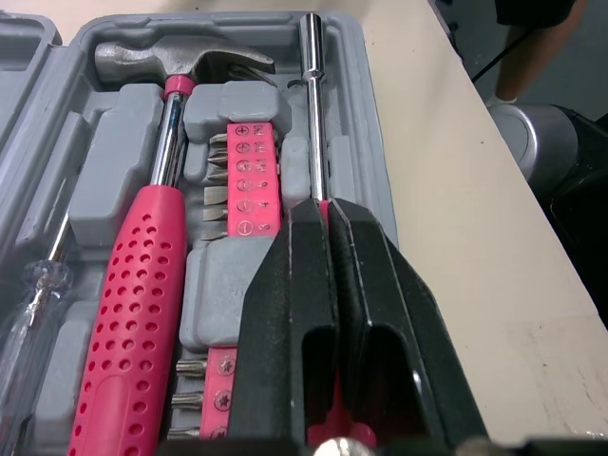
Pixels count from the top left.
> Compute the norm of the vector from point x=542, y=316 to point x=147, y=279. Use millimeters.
around 123 mm
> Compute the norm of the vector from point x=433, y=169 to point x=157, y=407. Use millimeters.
around 130 mm
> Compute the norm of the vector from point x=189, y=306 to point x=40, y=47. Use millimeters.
around 128 mm
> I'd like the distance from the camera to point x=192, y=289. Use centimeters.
around 10.2 cm
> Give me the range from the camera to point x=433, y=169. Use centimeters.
around 15.5 cm
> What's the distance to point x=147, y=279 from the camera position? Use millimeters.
around 100 mm
